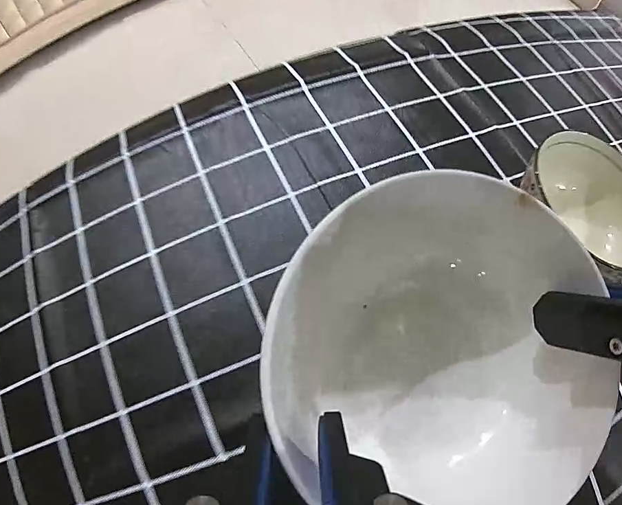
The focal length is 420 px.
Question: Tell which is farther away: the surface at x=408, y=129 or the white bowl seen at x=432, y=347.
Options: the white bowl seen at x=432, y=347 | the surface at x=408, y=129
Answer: the surface at x=408, y=129

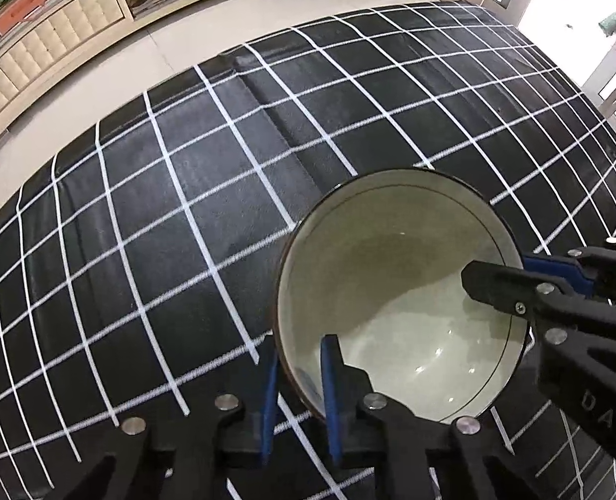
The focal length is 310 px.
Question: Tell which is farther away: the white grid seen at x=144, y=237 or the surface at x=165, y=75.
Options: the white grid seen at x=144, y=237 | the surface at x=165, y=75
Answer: the surface at x=165, y=75

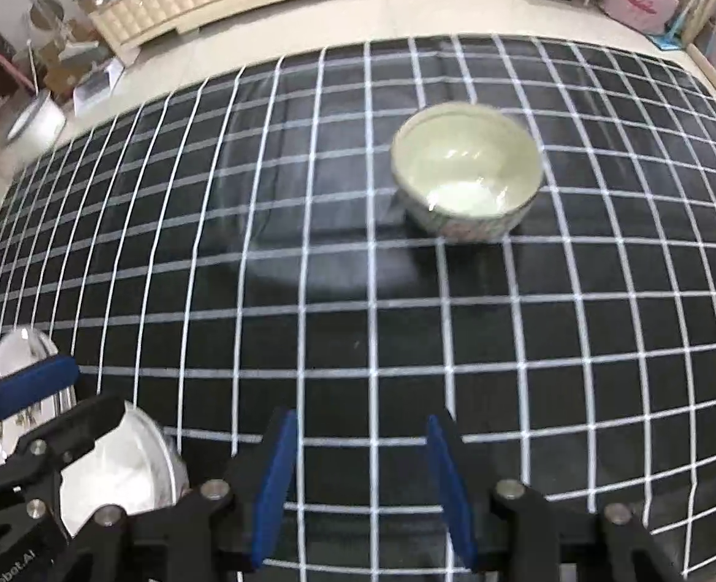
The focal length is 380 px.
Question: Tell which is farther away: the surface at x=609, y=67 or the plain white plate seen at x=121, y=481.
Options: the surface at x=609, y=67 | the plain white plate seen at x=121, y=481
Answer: the surface at x=609, y=67

